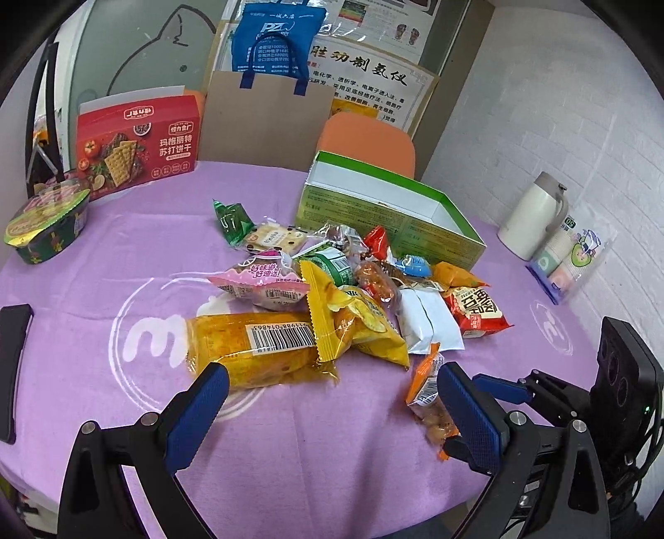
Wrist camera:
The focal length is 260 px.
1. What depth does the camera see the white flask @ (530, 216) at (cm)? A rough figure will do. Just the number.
53
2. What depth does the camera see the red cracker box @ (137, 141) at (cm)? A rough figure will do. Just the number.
27
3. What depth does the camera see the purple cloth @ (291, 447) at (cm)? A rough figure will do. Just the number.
15
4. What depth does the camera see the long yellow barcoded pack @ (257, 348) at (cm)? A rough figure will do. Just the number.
15
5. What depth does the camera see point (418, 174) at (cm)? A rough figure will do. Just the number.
118
